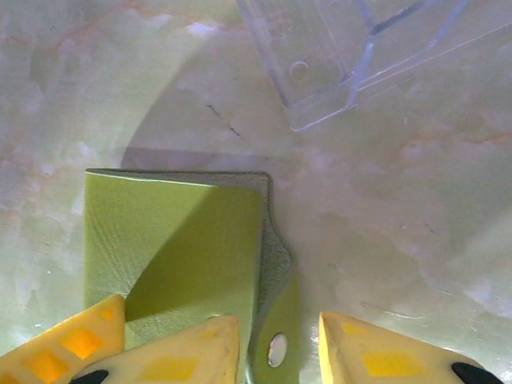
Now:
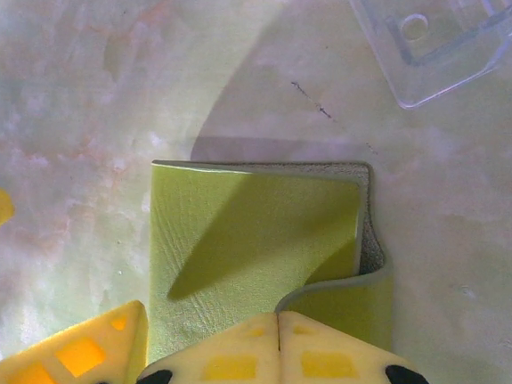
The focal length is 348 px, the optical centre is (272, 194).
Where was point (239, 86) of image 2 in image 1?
[163, 106]
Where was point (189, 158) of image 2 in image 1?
[119, 166]
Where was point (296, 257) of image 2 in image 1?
[210, 248]
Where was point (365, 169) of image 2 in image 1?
[265, 178]
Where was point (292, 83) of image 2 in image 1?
[208, 106]
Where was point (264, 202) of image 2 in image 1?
[184, 204]
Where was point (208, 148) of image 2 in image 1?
[137, 158]
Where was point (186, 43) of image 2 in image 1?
[114, 63]
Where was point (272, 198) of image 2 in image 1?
[191, 201]
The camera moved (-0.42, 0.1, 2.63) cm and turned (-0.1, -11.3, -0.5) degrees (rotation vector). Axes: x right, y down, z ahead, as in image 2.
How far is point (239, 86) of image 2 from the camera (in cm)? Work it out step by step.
Match in image 1: (163, 106)
Lens distortion: small
Corrected for the turn = (163, 106) rotated by (0.1, 11.3, 0.5) degrees = (236, 108)
Shift in y = 108 - 86 = 22 px
Pixels from centre = 108 - 194 = -86 px
Depth = (focal length · move down - pixels from centre · move ahead) / shift = (348 · 0.1 - (-86) · 2.63) / 22 = (34.8 - (-226.18)) / 22 = 260.98 / 22 = 11.9 cm
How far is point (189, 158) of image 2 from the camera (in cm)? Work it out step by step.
Match in image 1: (119, 166)
Lens distortion: small
Corrected for the turn = (119, 166) rotated by (0.1, 11.3, 0.5) degrees = (195, 166)
Shift in y = 166 - 158 = 8 px, too small to triangulate
Depth by eye ≈ 13.3 cm
